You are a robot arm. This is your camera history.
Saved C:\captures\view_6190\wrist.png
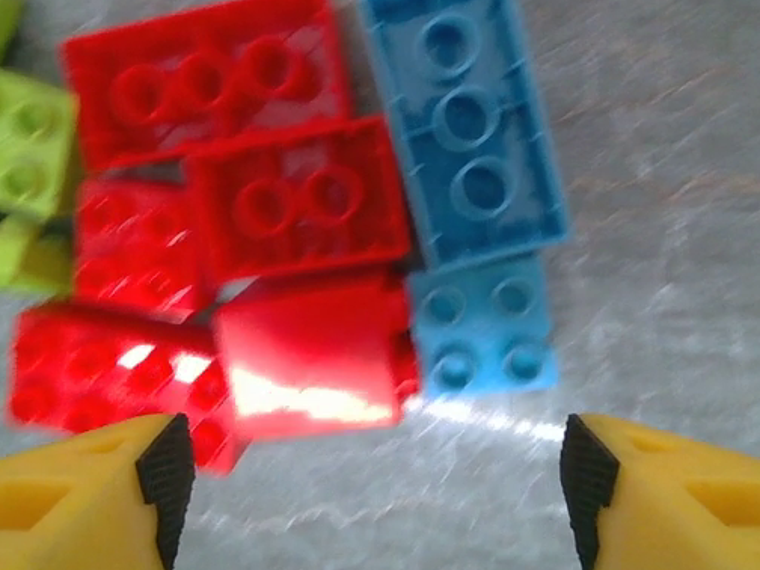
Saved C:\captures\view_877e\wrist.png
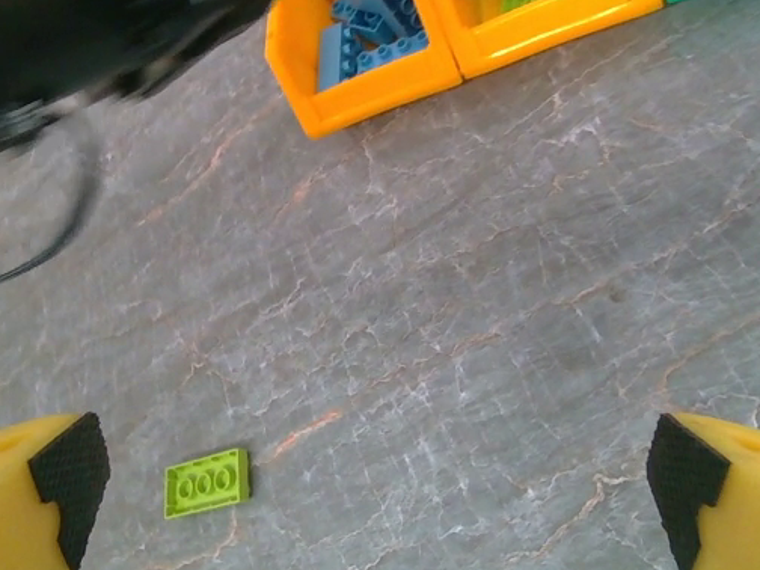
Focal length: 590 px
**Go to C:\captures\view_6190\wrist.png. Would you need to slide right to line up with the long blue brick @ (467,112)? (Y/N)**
Y

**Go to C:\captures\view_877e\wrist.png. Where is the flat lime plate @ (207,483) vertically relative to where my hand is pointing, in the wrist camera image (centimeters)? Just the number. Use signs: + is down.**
25.1

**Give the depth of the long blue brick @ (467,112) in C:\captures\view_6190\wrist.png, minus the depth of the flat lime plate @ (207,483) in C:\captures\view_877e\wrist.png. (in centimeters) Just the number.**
-25.4

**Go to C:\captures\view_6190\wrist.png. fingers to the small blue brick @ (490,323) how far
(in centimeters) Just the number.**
5.3

